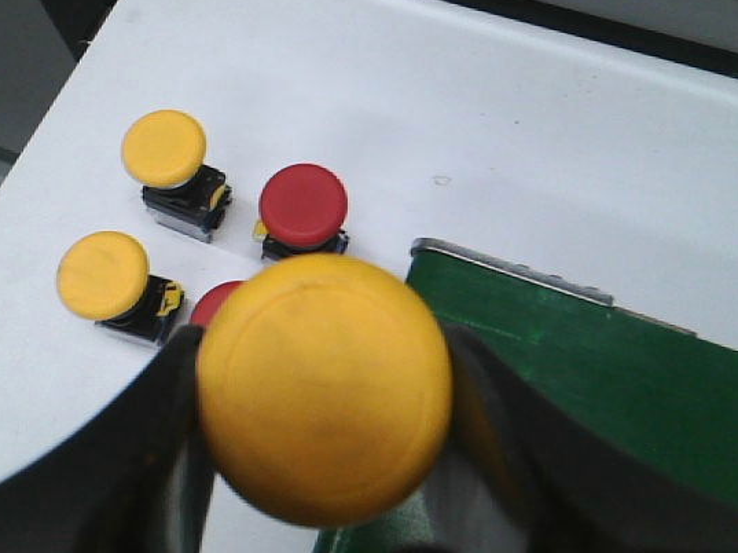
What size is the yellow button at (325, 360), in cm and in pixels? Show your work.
Physical size ≈ 4.1 cm
Edge pixels: (325, 253), (325, 527)
Size in pixels = 527 - 253 = 274 px
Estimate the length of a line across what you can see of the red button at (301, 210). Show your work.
Physical size ≈ 3.7 cm
Edge pixels: (259, 214), (346, 206)
Size in pixels = √((346 - 259)² + (214 - 206)²) = 87 px
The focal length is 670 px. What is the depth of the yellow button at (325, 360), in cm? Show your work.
Depth = focal length · physical size / size in pixels = 670 · 4.1 / 274 = 10.0 cm
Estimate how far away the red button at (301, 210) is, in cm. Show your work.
Depth = focal length · physical size / size in pixels = 670 · 3.7 / 87 = 28.5 cm
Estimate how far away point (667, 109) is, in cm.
38.1
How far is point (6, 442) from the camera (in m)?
0.327
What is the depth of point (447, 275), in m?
0.276
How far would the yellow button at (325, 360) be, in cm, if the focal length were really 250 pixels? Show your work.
Depth = focal length · physical size / size in pixels = 250 · 4.1 / 274 = 3.7 cm
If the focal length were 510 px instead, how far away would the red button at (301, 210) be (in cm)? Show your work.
Depth = focal length · physical size / size in pixels = 510 · 3.7 / 87 = 21.7 cm
